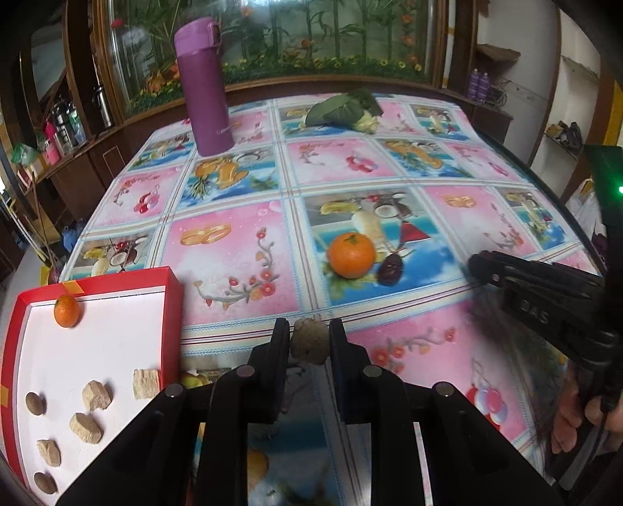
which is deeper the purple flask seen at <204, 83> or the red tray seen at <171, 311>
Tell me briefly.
Probably the purple flask.
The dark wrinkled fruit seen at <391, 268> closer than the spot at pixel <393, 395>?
No
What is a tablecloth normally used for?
It is used to cover and protect a table, and to decorate it.
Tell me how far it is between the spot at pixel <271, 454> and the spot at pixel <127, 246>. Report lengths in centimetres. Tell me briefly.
Close to 25.2 cm.
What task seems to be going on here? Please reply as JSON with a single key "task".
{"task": "moving small items from the table into a box with a gripper"}
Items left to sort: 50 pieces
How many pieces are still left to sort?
There are 50 pieces left to sort.
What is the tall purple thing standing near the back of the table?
It is a purple flask or bottle.
